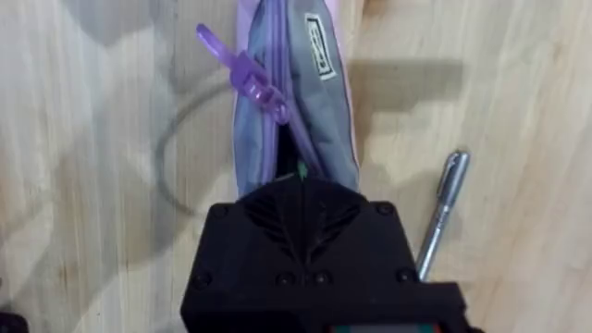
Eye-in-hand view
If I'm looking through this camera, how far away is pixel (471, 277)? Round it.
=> 30 centimeters
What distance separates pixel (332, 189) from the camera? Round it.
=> 16 centimeters
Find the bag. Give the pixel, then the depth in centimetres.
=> (318, 110), 20 centimeters
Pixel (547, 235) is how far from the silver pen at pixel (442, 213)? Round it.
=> 9 centimeters
